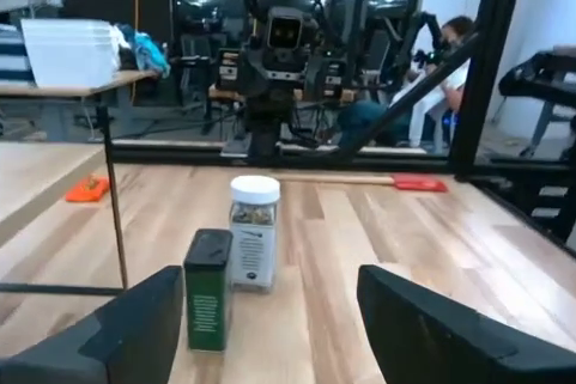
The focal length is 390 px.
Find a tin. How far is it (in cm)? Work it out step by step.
Pixel: (206, 306)
Edges: (202, 349), (209, 228)
Apparent span = sqrt((209 - 202)^2 + (349 - 228)^2) = 121 px
Actual span: about 9.8 cm
Depth = focal length * actual span / apparent span = 390 * 9.8 / 121 = 31.6 cm
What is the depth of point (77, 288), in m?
0.397
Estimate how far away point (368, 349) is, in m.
0.324
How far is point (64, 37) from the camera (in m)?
1.995
